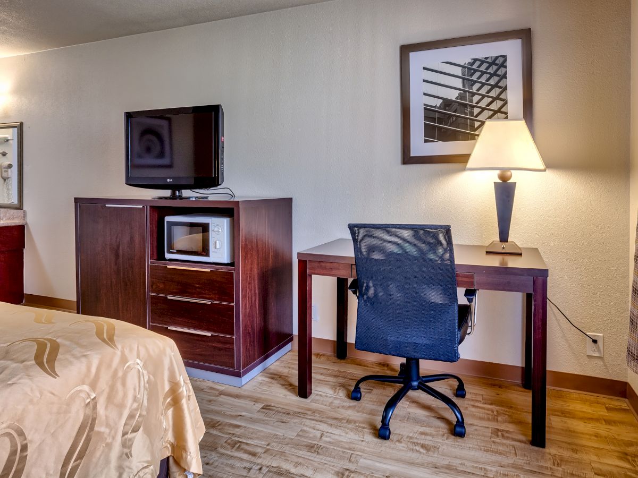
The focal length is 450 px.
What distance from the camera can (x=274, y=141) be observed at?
3031mm

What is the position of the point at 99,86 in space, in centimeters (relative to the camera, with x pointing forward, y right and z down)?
(365, -179, -124)

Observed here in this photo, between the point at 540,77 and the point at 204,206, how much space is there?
6.39 ft

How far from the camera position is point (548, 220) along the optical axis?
2.41 metres

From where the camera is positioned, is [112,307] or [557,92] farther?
[112,307]

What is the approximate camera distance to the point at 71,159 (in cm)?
379

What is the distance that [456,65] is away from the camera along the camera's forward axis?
2.53 meters

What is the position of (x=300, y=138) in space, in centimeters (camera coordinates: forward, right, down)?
(295, -12, -66)

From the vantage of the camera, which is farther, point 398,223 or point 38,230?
point 38,230

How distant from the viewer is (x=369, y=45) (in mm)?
2734

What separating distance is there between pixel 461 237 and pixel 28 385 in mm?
2209

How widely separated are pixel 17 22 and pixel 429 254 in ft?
11.0

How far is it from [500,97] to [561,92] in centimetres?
29

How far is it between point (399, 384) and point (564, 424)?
0.81 metres

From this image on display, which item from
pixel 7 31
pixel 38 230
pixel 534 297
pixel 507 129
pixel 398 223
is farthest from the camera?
pixel 38 230

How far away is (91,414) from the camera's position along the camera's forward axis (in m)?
1.07

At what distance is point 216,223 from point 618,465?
212 centimetres

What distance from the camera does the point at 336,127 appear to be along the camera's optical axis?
2844 mm

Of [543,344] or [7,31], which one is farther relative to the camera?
[7,31]

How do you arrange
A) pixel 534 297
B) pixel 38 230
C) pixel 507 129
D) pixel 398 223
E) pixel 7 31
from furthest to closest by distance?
pixel 38 230 → pixel 7 31 → pixel 398 223 → pixel 507 129 → pixel 534 297

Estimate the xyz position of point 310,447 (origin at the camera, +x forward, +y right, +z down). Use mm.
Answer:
(1882, -37, 880)

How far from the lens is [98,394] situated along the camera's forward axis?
110 centimetres

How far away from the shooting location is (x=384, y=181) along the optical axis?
274 centimetres
